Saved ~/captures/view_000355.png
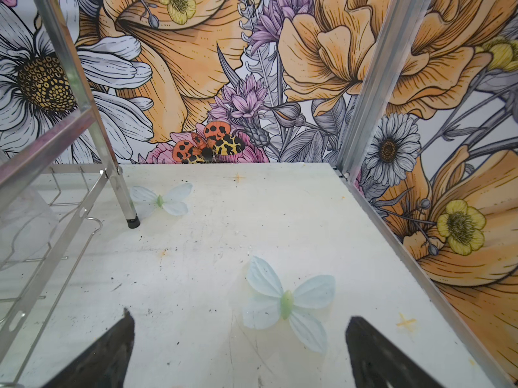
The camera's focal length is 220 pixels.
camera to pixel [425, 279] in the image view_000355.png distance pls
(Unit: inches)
13.3 inches.
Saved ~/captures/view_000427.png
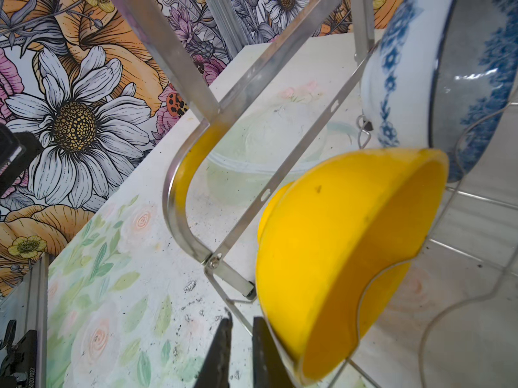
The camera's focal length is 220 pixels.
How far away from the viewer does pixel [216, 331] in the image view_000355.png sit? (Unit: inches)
8.1 inches.
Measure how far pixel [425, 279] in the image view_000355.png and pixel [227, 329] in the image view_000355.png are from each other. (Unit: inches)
12.0 inches.
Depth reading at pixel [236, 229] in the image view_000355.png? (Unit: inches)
12.2 inches.
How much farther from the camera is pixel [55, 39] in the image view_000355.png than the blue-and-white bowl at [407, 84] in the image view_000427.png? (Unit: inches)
2.7 inches.
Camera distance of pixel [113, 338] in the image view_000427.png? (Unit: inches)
10.4 inches.
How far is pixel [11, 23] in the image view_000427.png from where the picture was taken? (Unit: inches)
14.1 inches.
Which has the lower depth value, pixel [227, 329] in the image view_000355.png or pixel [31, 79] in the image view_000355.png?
Pixel [227, 329] in the image view_000355.png.
